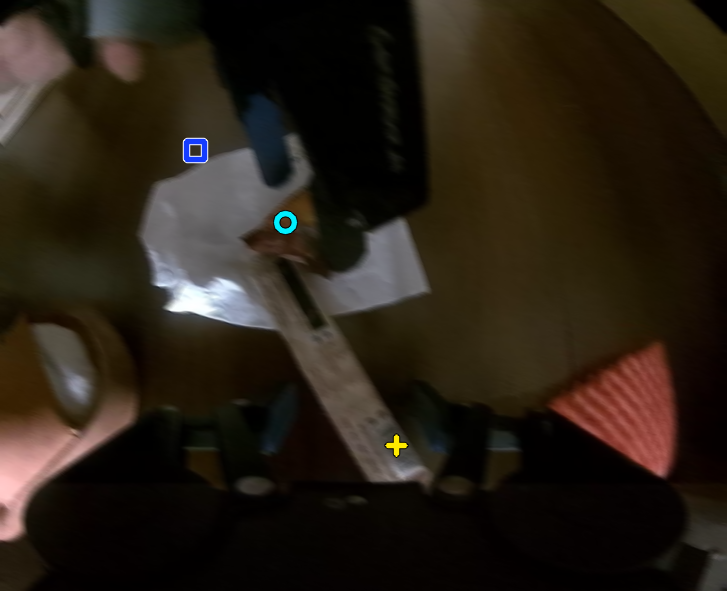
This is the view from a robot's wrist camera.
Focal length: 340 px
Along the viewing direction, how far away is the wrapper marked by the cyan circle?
Maybe 14.4 centimetres.

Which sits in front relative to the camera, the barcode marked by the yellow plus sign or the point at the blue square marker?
Looks like the barcode marked by the yellow plus sign.

